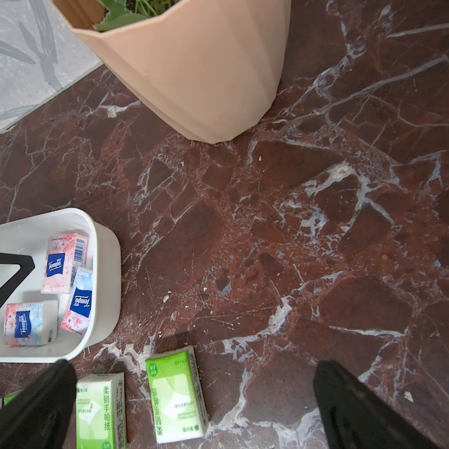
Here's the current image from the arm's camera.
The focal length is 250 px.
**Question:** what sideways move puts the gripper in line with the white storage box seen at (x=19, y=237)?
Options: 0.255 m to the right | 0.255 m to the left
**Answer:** 0.255 m to the left

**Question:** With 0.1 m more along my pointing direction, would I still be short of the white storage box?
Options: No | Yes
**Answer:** Yes

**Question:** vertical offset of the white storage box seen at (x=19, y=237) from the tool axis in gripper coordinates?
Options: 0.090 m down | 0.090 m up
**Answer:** 0.090 m down

